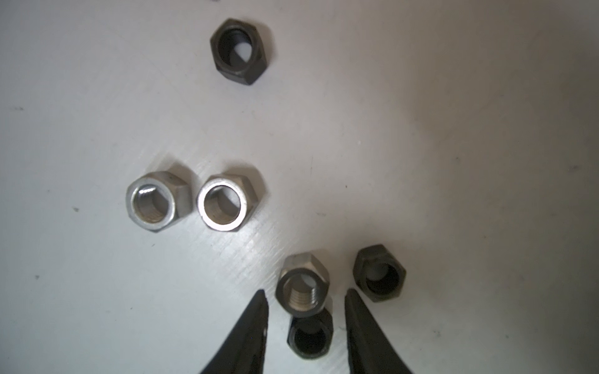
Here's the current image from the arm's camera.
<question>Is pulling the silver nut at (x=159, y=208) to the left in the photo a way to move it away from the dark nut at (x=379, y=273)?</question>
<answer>Yes</answer>
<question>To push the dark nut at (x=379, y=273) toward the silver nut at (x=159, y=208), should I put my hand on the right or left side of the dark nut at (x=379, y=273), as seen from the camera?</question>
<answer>Right</answer>
